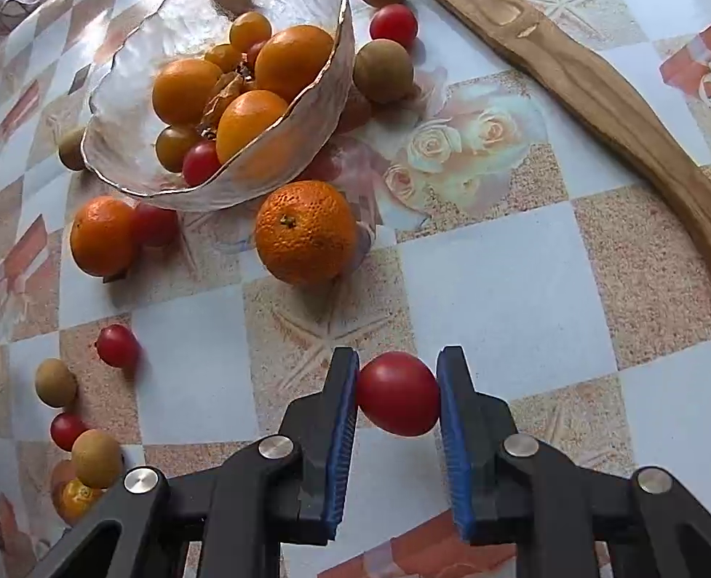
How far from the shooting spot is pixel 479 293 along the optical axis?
0.15 m

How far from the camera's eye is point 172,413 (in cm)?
18.0

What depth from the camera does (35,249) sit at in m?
0.24

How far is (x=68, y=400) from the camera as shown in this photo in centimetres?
19.4

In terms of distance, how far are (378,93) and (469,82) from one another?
0.04 meters

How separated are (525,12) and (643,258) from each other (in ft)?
0.38

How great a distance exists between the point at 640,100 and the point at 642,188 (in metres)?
0.04

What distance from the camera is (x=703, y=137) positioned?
129 millimetres

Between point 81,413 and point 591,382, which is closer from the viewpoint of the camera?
point 591,382

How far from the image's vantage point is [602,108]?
0.14 metres

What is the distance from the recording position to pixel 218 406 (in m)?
0.17

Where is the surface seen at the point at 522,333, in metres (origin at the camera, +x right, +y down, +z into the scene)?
(0.056, 0.016, 0.143)

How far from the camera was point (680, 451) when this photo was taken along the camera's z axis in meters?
0.12

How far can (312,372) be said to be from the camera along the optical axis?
164 millimetres

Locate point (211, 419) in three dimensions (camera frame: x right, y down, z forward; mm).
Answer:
(-60, 54, 174)

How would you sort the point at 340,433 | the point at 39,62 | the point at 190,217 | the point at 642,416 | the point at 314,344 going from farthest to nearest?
the point at 39,62, the point at 190,217, the point at 314,344, the point at 642,416, the point at 340,433

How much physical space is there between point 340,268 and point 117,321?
125 mm

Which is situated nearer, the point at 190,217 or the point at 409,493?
the point at 409,493

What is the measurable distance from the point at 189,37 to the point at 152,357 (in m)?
0.16

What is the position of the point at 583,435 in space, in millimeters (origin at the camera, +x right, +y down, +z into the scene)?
(74, 51, 130)

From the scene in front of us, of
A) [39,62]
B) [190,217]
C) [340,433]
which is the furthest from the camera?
[39,62]

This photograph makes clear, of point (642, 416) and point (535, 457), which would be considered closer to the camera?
point (535, 457)

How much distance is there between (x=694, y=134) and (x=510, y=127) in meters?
0.08
